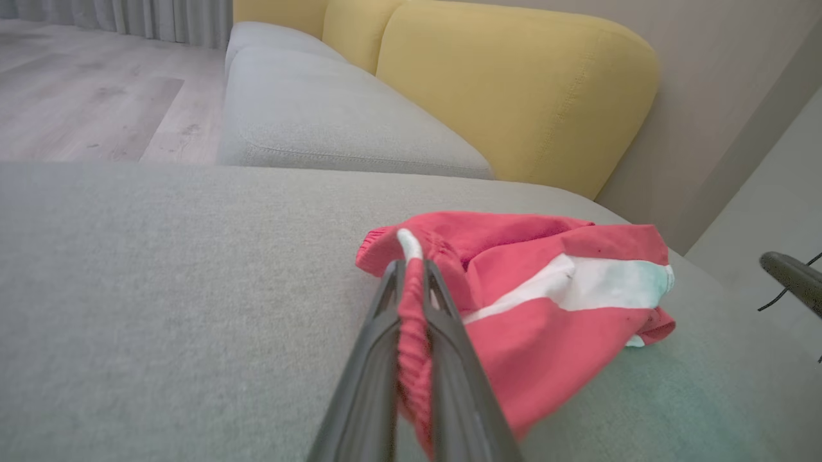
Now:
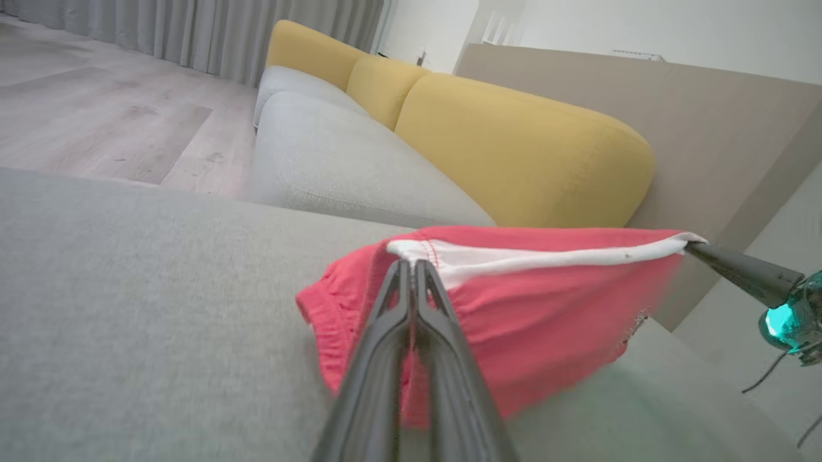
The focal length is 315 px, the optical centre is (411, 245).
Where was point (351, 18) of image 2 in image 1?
out of view
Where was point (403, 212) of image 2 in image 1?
[379, 158]
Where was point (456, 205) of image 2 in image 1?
[440, 144]
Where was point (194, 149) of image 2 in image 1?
[169, 124]
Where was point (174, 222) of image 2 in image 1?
[85, 192]
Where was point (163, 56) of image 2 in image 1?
[127, 31]
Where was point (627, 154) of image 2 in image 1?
[628, 61]
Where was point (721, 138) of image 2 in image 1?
[735, 30]
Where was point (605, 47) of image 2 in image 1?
out of view
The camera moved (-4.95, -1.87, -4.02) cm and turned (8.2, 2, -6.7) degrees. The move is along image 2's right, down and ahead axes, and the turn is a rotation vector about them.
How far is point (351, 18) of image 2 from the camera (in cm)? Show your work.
In image 1: out of view, so can't triangulate
Depth ≈ 301.7 cm
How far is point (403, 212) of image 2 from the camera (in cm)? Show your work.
In image 1: (379, 158)
Lens distortion: small
With the camera's turn undone = (379, 158) rotated by (-8.2, -2, 6.7) degrees = (376, 201)
Parallax in x = 376 - 403 = -27 px
Pixels from centre = 376 - 411 = -35 px
Depth = (focal length × move right - pixels from centre × move ahead) / parallax = (315 × (-4.95) - (-35) × (-4.02)) / (-27) = (-1559.25 - 140.7) / (-27) = -1699.95 / (-27) = 63.0 cm
